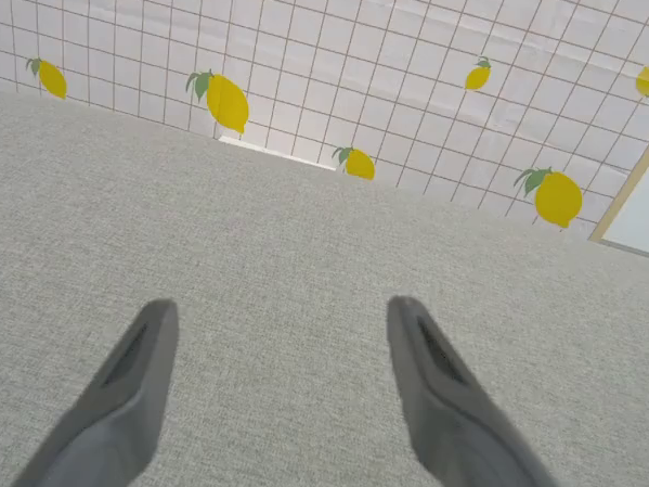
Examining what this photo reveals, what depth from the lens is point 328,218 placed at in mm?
349

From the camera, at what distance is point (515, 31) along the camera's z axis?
764 millimetres

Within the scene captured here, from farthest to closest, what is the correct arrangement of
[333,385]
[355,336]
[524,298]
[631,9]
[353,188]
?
[631,9]
[353,188]
[524,298]
[355,336]
[333,385]

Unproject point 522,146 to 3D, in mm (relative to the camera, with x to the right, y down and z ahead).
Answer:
(288, -141, 836)

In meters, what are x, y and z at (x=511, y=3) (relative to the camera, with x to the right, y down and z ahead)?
(0.241, -0.312, 0.748)

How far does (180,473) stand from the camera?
0.180 m

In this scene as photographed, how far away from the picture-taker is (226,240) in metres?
0.300

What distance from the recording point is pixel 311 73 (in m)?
0.822

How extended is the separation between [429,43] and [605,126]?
27.3 cm

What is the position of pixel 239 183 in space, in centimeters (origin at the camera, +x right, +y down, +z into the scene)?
(-5.8, -4.0, 36.1)

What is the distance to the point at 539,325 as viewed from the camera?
309 millimetres

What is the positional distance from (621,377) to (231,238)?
21.8 cm

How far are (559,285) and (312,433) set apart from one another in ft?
0.706

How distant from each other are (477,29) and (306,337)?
25.58 inches

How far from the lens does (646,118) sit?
0.795m

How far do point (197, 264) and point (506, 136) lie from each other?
2.197ft

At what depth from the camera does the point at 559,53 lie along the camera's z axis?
77.0 cm

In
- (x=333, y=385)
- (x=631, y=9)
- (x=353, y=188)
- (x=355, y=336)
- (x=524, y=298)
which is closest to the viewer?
(x=333, y=385)

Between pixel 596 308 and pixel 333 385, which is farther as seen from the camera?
pixel 596 308

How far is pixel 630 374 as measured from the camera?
0.964 ft

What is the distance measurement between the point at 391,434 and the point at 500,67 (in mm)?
687

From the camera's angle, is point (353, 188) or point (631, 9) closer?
point (353, 188)
